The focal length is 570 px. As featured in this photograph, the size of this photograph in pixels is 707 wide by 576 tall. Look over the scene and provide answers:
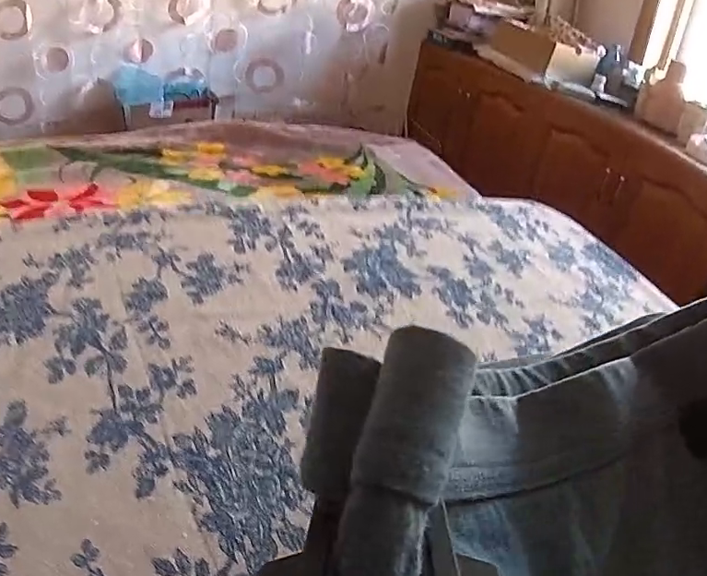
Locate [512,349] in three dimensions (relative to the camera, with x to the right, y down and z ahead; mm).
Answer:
(93, 35, 326)

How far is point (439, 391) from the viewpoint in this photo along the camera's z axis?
0.095 metres

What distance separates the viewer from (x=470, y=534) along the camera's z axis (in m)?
0.129

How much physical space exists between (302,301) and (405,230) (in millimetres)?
137

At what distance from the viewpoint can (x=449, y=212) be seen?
19.08 inches

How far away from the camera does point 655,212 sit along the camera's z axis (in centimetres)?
140.1

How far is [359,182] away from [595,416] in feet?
3.889

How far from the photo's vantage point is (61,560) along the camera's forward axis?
166 mm

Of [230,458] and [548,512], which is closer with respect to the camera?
[548,512]

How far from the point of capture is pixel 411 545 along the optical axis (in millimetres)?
88

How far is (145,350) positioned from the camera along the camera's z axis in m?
0.271

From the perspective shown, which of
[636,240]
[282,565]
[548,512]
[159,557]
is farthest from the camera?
[636,240]

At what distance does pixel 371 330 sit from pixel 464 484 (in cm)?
18.7

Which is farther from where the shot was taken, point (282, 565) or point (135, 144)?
point (135, 144)

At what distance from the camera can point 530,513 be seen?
136 mm

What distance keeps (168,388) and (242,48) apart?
1.993 m

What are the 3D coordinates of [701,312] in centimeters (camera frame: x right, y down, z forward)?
(11.6, 0.4, 16.8)

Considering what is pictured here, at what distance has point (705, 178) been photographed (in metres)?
1.255

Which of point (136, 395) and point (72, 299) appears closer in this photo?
point (136, 395)

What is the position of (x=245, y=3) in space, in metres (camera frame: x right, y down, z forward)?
(-0.394, -1.051, 1.891)

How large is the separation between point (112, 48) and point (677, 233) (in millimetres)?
1873

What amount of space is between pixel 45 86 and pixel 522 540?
6.877 ft

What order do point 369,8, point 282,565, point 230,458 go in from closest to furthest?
point 282,565
point 230,458
point 369,8
